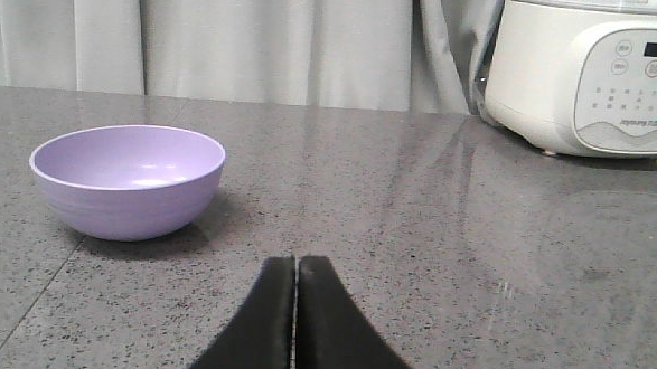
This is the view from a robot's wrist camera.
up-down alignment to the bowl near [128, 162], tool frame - 9.6 centimetres down
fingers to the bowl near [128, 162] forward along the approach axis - 32.5 centimetres
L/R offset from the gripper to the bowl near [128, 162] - 13.6 centimetres left
